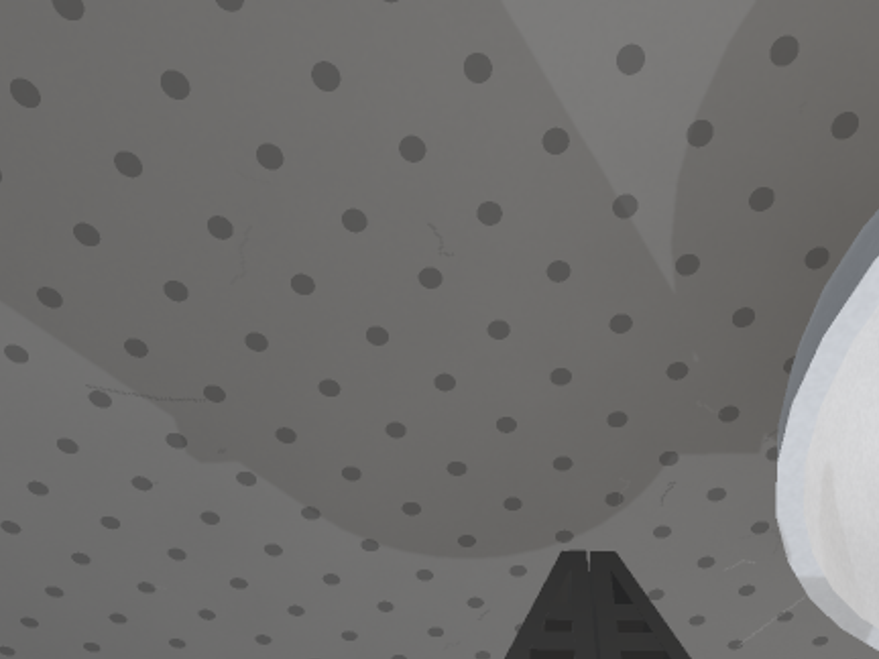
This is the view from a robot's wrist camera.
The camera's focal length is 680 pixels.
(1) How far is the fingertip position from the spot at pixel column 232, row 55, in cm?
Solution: 8.9 centimetres
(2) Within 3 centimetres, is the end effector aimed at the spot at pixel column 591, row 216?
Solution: no
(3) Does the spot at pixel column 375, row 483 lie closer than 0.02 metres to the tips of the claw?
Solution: no
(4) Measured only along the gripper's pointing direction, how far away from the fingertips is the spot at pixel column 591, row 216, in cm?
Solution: 1.1 centimetres
